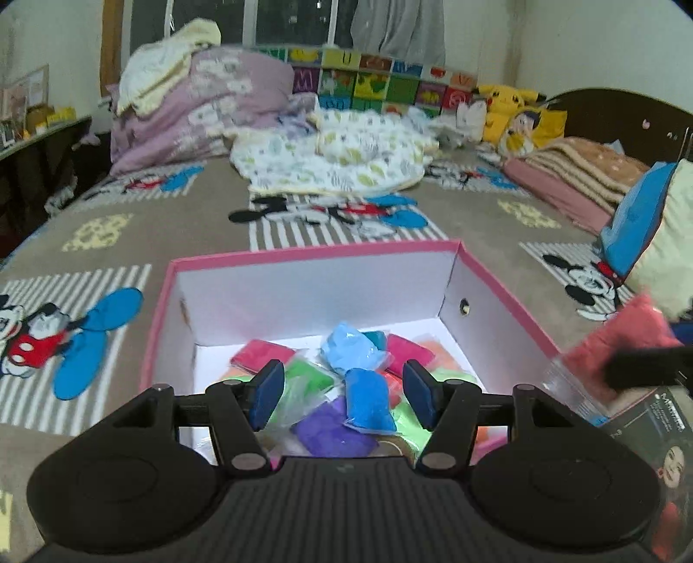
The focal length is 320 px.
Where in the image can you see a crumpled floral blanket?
(334, 165)

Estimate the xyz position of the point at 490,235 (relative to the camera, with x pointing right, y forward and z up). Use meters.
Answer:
(0.294, 0.599, 0.107)

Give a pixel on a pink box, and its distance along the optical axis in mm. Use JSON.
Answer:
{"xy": [312, 253], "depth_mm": 282}

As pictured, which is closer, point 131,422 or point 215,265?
point 131,422

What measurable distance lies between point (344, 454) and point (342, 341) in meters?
0.111

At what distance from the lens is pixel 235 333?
1.020ft

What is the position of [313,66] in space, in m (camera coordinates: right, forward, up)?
(-0.144, 1.272, 1.053)

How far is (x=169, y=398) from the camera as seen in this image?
8.3 centimetres

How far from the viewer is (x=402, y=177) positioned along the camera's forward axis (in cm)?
72.4

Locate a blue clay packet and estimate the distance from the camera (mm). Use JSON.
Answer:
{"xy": [368, 407], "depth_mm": 232}

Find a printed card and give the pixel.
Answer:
[667, 438]

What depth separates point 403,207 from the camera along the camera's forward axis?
2.163 ft

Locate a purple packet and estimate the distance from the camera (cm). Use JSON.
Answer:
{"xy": [331, 429], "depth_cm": 22.0}

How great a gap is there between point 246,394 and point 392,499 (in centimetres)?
6.5

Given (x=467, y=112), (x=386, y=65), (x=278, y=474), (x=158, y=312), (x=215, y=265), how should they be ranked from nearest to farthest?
1. (x=278, y=474)
2. (x=158, y=312)
3. (x=215, y=265)
4. (x=386, y=65)
5. (x=467, y=112)

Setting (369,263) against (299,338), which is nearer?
(369,263)

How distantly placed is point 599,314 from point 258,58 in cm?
136.9

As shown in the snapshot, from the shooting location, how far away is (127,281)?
1.297 feet

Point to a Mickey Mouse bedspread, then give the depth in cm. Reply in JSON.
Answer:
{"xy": [108, 225], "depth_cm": 53.3}

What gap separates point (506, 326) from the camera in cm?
26.0

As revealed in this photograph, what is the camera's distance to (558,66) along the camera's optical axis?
3.727 feet

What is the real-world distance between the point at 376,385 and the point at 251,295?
13.7 cm

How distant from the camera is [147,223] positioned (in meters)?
0.544
